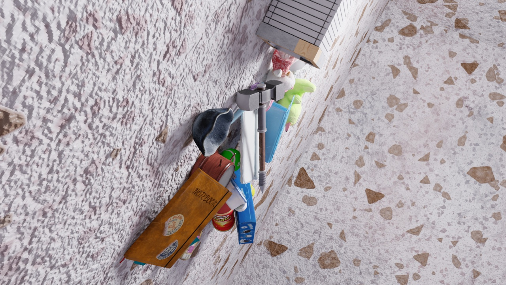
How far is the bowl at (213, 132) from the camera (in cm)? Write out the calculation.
Edges: (212, 108), (212, 154)
Real size parallel to the image plane ≈ 9.6 cm
Size in pixels = 154 - 108 = 46 px
Focal length ≈ 360 px
Distance = focal length · real size / size in pixels = 360 · 9.6 / 46 = 75.1 cm
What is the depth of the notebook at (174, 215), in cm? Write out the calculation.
Edges: (214, 180), (144, 263)
Real size parallel to the image plane ≈ 24.7 cm
Size in pixels = √((214 - 144)² + (263 - 180)²) = 109 px
Distance = focal length · real size / size in pixels = 360 · 24.7 / 109 = 81.6 cm
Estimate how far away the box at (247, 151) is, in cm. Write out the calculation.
Edges: (247, 111), (249, 182)
Real size parallel to the image plane ≈ 20.3 cm
Size in pixels = √((249 - 247)² + (182 - 111)²) = 71 px
Distance = focal length · real size / size in pixels = 360 · 20.3 / 71 = 102.9 cm
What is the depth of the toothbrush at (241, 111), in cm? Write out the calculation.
Edges: (256, 82), (232, 123)
Real size parallel to the image plane ≈ 12.3 cm
Size in pixels = √((256 - 232)² + (123 - 82)²) = 48 px
Distance = focal length · real size / size in pixels = 360 · 12.3 / 48 = 92.2 cm
